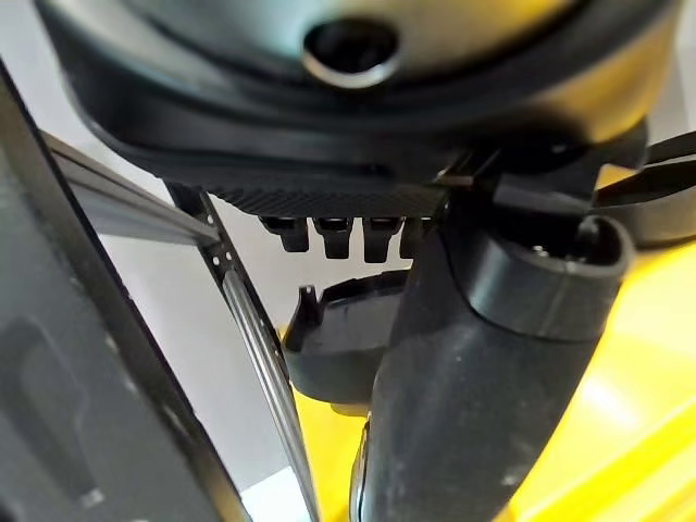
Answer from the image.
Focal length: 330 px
Query: Tell me the distance from the camera to the surface at (x=572, y=373).
Result: 67 millimeters
Query: Find the distance between the surface at (x=620, y=41) and the camera.
Result: 42 millimeters
Query: Give the 3D distance separating the surface at (x=371, y=446) and the surface at (x=500, y=385).
Result: 47 millimeters
